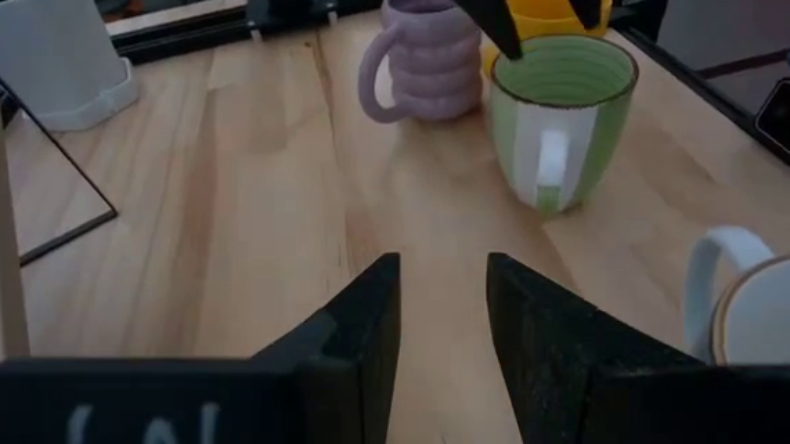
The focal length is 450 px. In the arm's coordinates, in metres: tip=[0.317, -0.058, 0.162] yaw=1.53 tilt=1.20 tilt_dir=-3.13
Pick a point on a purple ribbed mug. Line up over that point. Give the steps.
Purple ribbed mug: pixel (428, 49)
Spot straight below the gripper: below the image
Offset right in the image ≈ -0.005 m
Offset up in the image ≈ 0.285 m
Image right, in the arm's axes = (cos(yaw), sin(yaw)) = (cos(1.53), sin(1.53)) = (0.041, 0.999)
Image up, in the arm's axes = (-sin(yaw), cos(yaw)) = (-0.999, 0.041)
Move = offset right · image right + offset up · image up = -0.005 · (0.041, 0.999) + 0.285 · (-0.999, 0.041) = (-0.285, 0.007) m
Target = tip + move = (0.317, -0.058) + (-0.285, 0.007) = (0.032, -0.051) m
Distance to move = √((-0.285)² + 0.007²) = 0.285 m
Lined up before moving (within 0.02 m)? 0.285 ≥ 0.02, so no
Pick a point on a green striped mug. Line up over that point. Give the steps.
Green striped mug: pixel (561, 111)
Spot straight below the gripper: below the image
Offset right in the image ≈ 0.068 m
Offset up in the image ≈ 0.153 m
Image right, in the arm's axes = (cos(yaw), sin(yaw)) = (cos(1.53), sin(1.53)) = (0.041, 0.999)
Image up, in the arm's axes = (-sin(yaw), cos(yaw)) = (-0.999, 0.041)
Move = offset right · image right + offset up · image up = 0.068 · (0.041, 0.999) + 0.153 · (-0.999, 0.041) = (-0.150, 0.074) m
Target = tip + move = (0.317, -0.058) + (-0.150, 0.074) = (0.167, 0.016) m
Distance to move = √((-0.150)² + 0.074²) = 0.167 m
Lined up before moving (within 0.02 m)? 0.167 ≥ 0.02, so no
